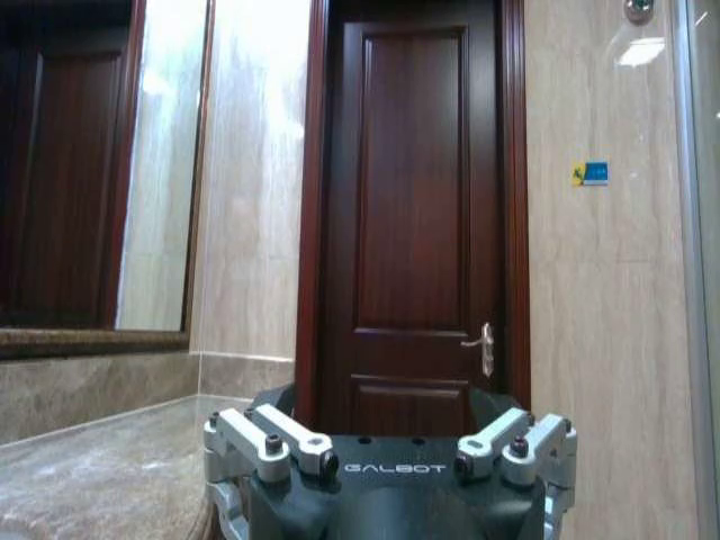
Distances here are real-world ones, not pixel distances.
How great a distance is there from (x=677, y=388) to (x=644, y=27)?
949mm

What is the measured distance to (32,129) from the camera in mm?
1680

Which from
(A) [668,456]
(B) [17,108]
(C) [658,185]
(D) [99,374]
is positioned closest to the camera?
(D) [99,374]

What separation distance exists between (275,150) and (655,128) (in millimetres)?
1365

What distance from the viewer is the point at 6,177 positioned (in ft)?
5.45

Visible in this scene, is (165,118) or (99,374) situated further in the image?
(165,118)

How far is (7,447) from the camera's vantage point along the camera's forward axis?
2.234ft

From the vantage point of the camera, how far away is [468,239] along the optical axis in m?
1.38

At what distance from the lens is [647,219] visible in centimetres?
122.8

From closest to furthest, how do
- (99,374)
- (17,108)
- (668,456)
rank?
(99,374)
(668,456)
(17,108)

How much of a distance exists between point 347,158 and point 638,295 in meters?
1.09

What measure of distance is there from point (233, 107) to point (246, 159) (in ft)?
0.59

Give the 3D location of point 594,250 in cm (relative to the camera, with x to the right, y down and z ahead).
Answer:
(77.7, -5.9, 123.5)

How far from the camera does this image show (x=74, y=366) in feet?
2.66

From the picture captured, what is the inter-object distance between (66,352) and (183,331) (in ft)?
1.45

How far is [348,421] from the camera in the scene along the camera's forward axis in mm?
1346

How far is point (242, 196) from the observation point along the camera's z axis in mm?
1402

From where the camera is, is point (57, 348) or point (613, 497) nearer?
point (57, 348)

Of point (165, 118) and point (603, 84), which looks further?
point (165, 118)

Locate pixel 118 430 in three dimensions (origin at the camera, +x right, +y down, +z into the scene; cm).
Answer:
(-57.1, 27.2, 83.4)

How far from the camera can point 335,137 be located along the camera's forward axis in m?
1.48

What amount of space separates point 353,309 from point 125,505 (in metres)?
0.92

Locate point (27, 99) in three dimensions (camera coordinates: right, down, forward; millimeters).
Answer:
(-1590, -611, 1703)
